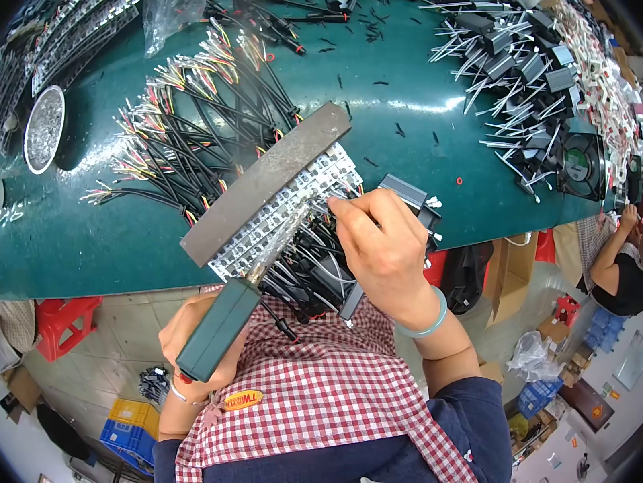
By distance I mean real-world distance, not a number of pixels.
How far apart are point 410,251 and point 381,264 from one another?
26mm

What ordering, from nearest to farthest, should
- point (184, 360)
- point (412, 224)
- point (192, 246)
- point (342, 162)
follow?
point (184, 360) → point (412, 224) → point (192, 246) → point (342, 162)

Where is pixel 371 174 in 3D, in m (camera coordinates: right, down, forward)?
(0.057, -0.077, 0.273)

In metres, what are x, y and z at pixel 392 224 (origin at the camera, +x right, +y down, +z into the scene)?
(0.057, -0.013, 0.193)

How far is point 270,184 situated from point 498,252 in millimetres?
945

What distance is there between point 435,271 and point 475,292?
143 millimetres

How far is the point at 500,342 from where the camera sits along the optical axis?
142.0 centimetres

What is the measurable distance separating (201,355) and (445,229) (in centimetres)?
31.3

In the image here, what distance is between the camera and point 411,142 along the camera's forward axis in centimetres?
26.9

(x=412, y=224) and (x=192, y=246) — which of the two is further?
(x=192, y=246)

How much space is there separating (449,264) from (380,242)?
1.600 ft

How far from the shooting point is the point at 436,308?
0.843 ft

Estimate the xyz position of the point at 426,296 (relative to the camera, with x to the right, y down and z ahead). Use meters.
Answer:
(0.107, 0.056, 0.233)

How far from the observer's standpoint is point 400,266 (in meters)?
0.183

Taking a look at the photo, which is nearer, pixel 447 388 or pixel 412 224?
pixel 412 224

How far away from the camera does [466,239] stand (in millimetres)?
317

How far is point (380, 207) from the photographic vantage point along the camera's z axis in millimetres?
199

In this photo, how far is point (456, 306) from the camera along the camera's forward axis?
0.620m

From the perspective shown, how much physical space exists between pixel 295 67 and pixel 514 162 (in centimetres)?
35.0

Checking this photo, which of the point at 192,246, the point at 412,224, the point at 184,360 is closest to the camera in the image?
the point at 184,360

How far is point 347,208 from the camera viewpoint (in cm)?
20.8

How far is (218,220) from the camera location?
216 mm
